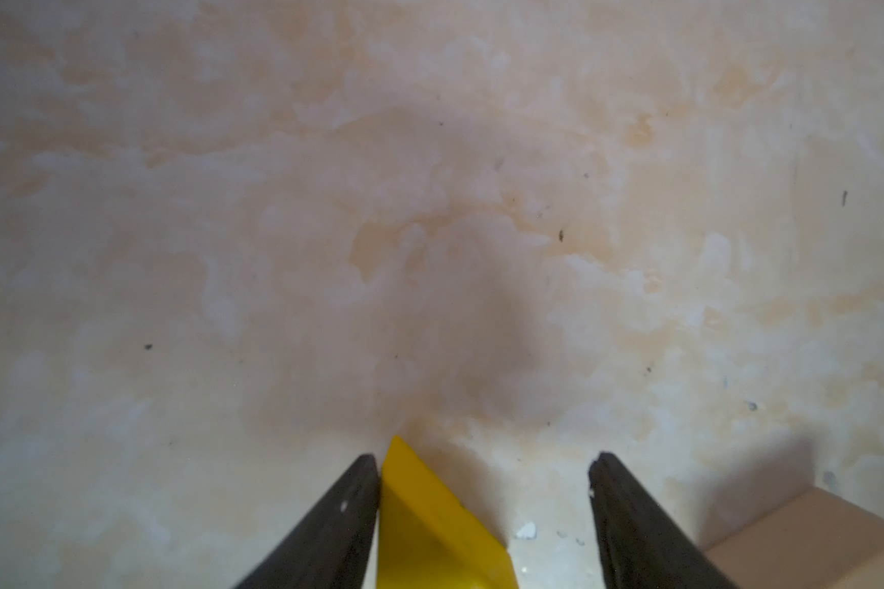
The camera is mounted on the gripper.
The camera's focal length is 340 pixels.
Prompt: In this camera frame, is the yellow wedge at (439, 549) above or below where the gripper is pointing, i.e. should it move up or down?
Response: Down.

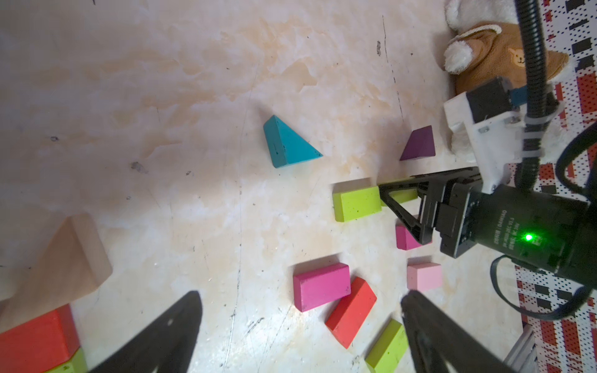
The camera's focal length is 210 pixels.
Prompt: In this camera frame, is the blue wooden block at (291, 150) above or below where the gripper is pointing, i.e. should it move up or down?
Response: Up.

